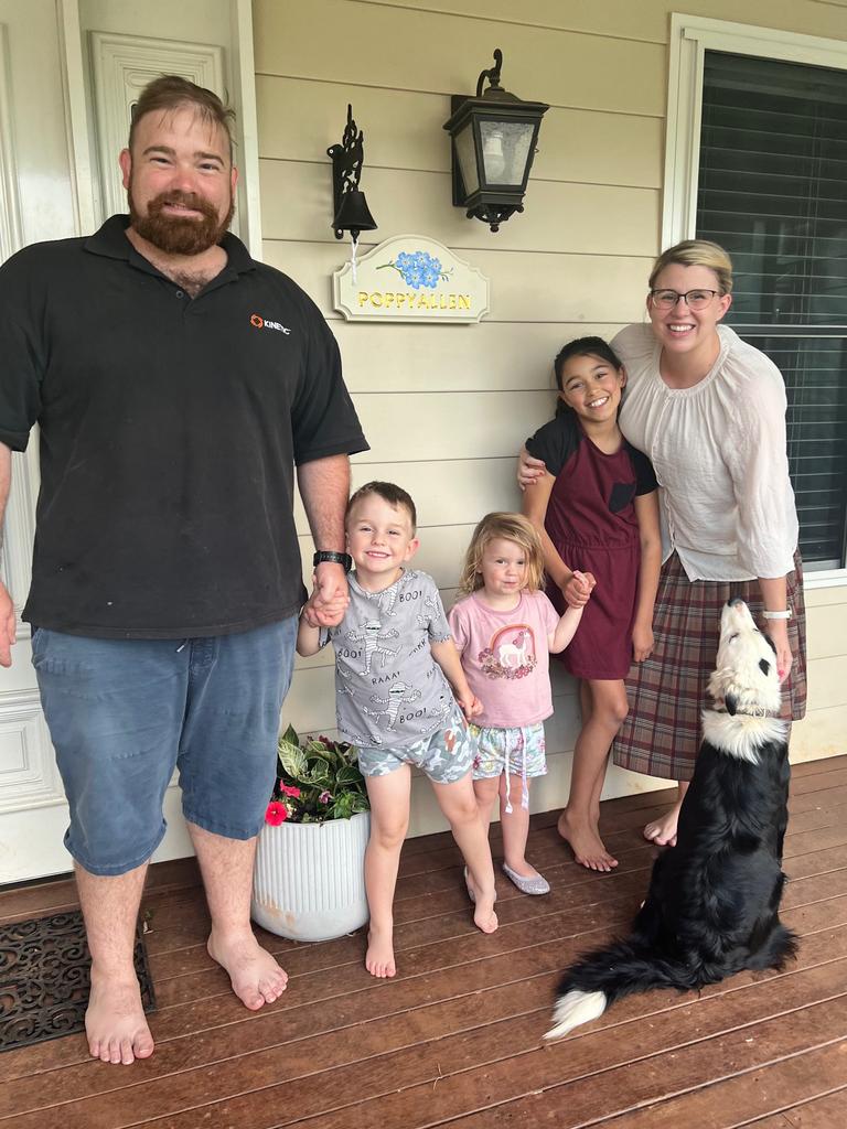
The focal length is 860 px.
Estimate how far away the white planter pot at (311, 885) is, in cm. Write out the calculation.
Edge pixels: (311, 823), (311, 942)
Real size: about 28.5 cm
Size in the image = 942 - 823 = 119 px
Distance = focal length * real size / size in the image = 860 * 28.5 / 119 = 206.0 cm
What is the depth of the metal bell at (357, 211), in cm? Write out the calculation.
Edge pixels: (342, 195), (358, 236)
Real size: about 11.0 cm
Size in the image = sqrt((358 - 342)^2 + (236 - 195)^2) = 44 px
Distance = focal length * real size / size in the image = 860 * 11.0 / 44 = 215.0 cm
